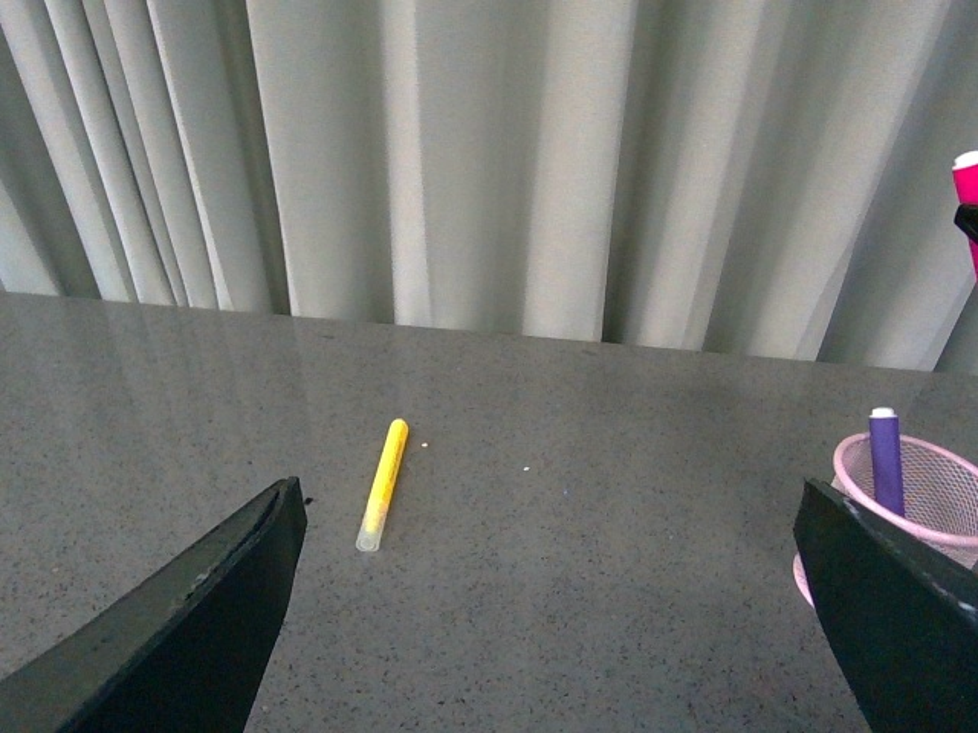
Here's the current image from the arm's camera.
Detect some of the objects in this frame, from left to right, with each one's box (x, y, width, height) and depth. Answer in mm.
1. white curtain: [0, 0, 978, 373], 601 mm
2. yellow marker: [356, 418, 52, 133], 443 mm
3. pink basket: [793, 432, 185, 173], 371 mm
4. purple marker: [870, 408, 35, 108], 364 mm

